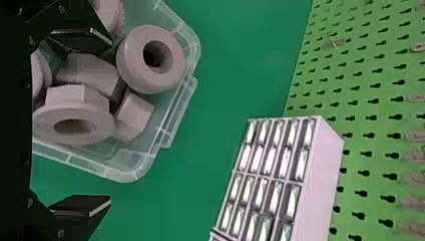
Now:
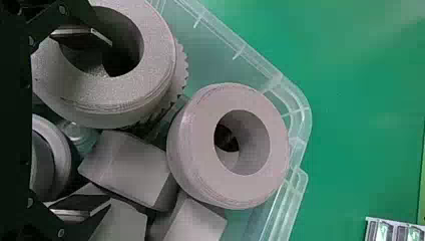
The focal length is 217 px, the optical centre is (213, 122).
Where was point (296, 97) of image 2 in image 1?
[192, 37]
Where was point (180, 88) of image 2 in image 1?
[121, 27]
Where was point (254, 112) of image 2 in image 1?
[164, 42]
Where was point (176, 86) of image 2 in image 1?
[119, 26]
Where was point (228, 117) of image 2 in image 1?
[151, 46]
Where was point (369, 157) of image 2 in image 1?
[255, 83]
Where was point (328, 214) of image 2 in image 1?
[224, 117]
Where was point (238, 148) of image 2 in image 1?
[159, 65]
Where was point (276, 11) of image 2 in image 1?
out of view
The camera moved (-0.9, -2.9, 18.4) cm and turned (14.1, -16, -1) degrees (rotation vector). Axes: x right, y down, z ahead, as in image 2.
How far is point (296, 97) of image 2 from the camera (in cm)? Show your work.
Match in image 1: (192, 37)
Lens distortion: small
Corrected for the turn = (192, 37) rotated by (-14.1, 16, 1) degrees = (254, 94)
Shift in x = 254 - 296 = -42 px
Pixels from centre = 254 - 213 = 41 px
Depth = (focal length * move right - pixels from centre * move ahead) / shift = (217 * (-0.9) - 41 * 18.4) / (-42) = (-195.3 - 754.4) / (-42) = -949.7 / (-42) = 22.6 cm
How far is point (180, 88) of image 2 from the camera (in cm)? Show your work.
Match in image 1: (121, 27)
Lens distortion: small
Corrected for the turn = (121, 27) rotated by (-14.1, 16, 1) degrees = (191, 89)
Shift in x = 191 - 180 = 11 px
Pixels from centre = 191 - 213 = -22 px
Depth = (focal length * move right - pixels from centre * move ahead) / shift = (217 * (-0.9) - (-22) * 18.4) / 11 = (-195.3 - (-404.8)) / 11 = 209.5 / 11 = 19.0 cm
